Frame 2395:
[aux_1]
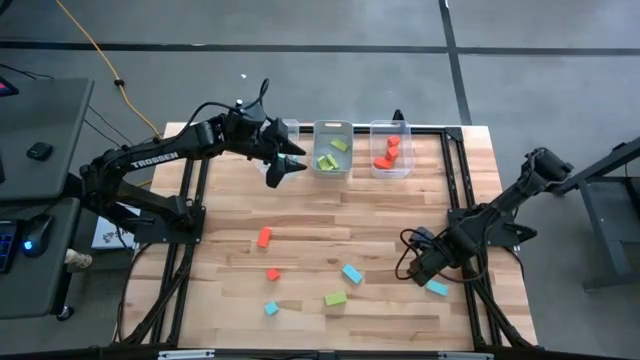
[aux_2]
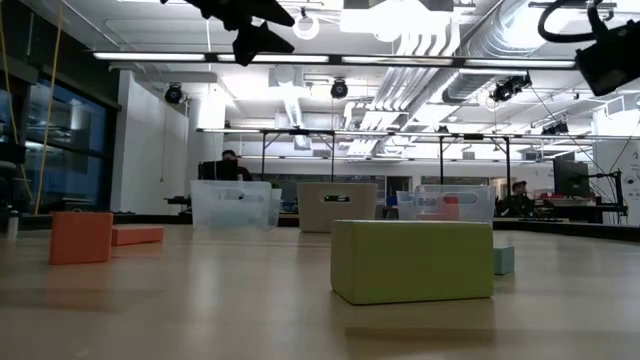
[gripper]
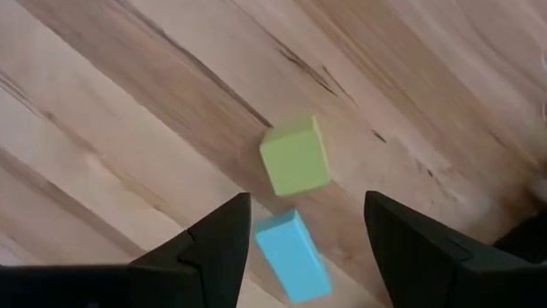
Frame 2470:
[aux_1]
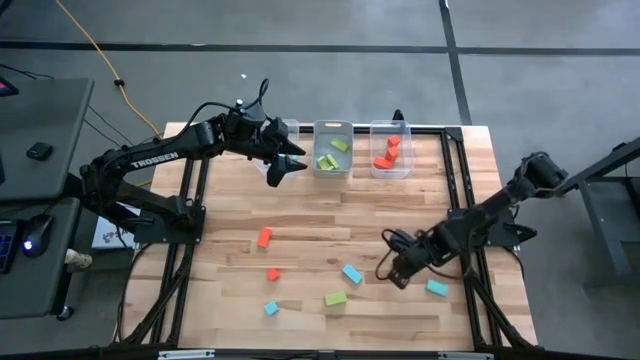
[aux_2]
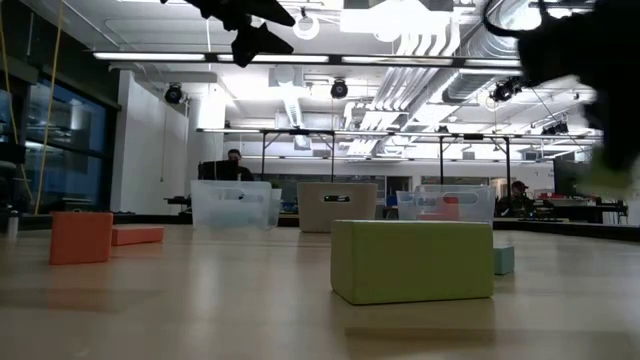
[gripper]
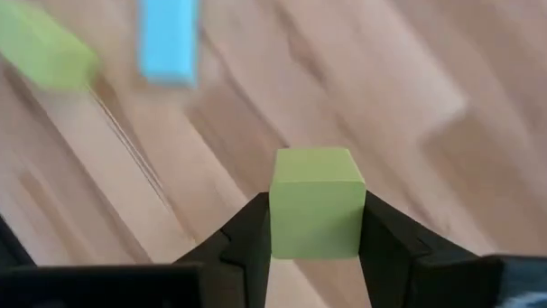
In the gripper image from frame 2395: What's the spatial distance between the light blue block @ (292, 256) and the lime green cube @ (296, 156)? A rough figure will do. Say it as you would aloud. eight centimetres
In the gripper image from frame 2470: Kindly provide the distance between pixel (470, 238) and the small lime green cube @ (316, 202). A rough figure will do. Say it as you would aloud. twelve centimetres
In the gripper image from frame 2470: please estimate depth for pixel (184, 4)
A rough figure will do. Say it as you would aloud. seventeen centimetres
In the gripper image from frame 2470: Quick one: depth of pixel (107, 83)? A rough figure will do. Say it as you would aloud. twenty centimetres
